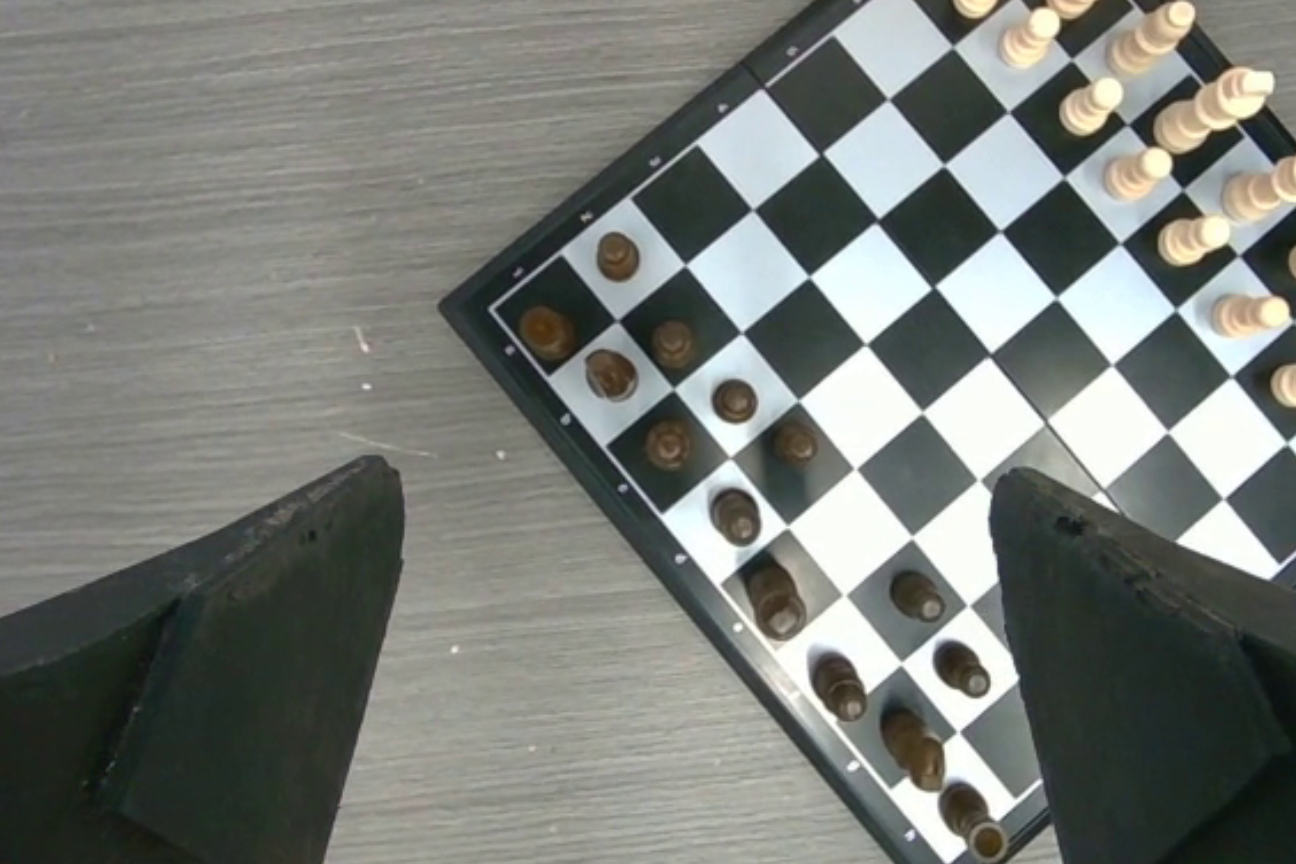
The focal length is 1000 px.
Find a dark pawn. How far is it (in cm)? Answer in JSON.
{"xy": [915, 598], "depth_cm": 33.9}
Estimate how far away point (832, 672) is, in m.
0.336
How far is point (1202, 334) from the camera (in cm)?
35.9
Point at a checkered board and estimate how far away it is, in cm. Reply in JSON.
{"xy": [901, 265], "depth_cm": 35.8}
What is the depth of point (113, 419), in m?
0.363
